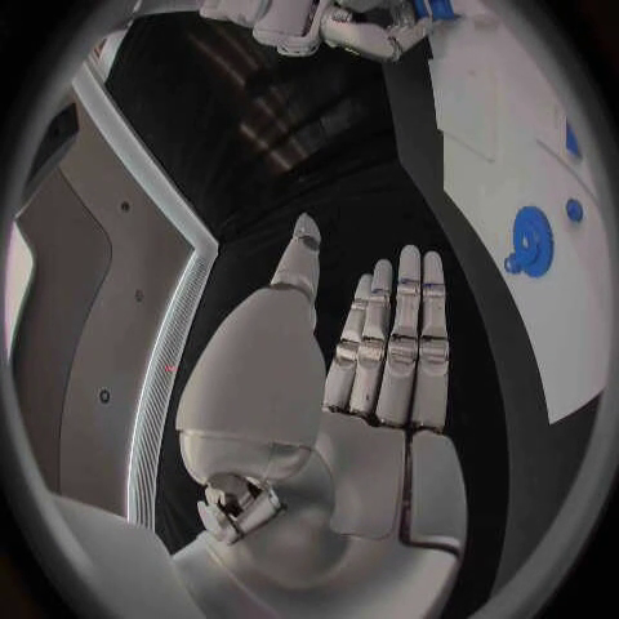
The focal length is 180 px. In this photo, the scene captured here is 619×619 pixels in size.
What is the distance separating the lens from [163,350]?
1098mm

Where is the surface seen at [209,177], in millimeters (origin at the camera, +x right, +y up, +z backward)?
(-748, 767, -1016)

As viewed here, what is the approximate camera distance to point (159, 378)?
41.25 inches

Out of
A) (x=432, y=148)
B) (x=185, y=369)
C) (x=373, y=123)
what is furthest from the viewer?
(x=185, y=369)

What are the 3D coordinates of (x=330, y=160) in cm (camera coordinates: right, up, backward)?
(11.9, 81.7, -104.7)

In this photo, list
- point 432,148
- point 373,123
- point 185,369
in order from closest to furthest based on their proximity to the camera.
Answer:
point 432,148 → point 373,123 → point 185,369

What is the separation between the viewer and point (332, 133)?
0.889 m

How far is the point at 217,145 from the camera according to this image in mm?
853

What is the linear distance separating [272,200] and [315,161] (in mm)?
421

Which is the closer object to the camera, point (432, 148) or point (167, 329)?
point (432, 148)

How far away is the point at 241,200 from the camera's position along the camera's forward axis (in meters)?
1.244

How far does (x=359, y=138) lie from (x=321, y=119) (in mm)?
262

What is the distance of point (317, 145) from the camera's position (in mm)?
955

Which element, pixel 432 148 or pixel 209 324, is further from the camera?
pixel 209 324

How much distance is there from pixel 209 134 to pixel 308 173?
709 millimetres

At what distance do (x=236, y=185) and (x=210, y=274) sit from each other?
2.309 feet

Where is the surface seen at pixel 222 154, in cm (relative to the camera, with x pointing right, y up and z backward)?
(-59.9, 82.5, -90.9)

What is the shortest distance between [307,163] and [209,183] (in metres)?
0.731

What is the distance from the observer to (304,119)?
2.664 ft

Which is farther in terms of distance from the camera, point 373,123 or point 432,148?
point 373,123

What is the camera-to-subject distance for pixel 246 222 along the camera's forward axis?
1.395 meters

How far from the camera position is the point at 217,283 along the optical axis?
133.5 cm

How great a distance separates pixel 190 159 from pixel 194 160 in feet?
0.100
